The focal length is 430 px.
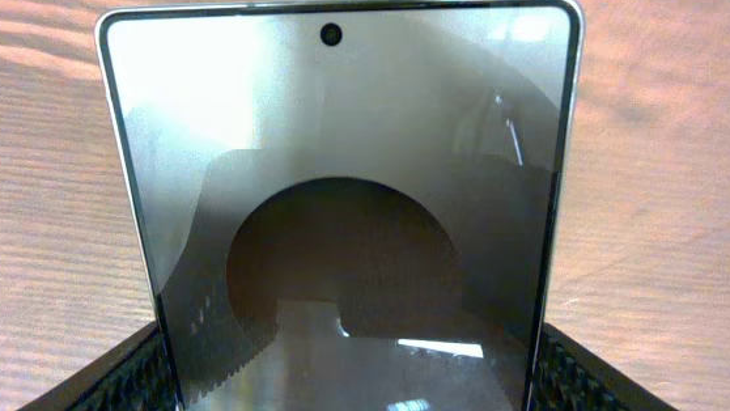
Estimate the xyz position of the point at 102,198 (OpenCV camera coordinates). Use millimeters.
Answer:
(-113, -3, 180)

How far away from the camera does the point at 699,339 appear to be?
0.643ft

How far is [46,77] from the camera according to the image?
177 millimetres

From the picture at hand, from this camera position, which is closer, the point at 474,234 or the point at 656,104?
the point at 474,234

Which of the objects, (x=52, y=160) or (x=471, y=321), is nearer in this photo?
(x=471, y=321)

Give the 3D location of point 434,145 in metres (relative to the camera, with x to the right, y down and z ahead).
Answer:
(0.011, -0.010, 0.070)

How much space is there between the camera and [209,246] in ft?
0.25

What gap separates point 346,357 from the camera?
0.268 feet

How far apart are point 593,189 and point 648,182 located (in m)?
0.03

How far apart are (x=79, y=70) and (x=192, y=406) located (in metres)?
0.16

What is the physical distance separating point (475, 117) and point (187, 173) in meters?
0.05

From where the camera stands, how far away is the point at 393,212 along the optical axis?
0.240 ft

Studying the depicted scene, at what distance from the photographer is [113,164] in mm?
180

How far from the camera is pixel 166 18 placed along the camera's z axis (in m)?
0.07

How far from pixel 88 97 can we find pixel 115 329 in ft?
0.33

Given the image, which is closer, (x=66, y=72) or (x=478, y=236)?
(x=478, y=236)

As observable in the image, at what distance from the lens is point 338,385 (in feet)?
0.27

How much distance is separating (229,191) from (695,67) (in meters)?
0.22

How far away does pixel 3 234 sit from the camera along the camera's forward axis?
0.18 metres

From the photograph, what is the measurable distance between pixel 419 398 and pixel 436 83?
5.9cm

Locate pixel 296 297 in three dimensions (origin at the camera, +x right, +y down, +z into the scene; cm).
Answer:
(-1.3, 1.7, 7.8)
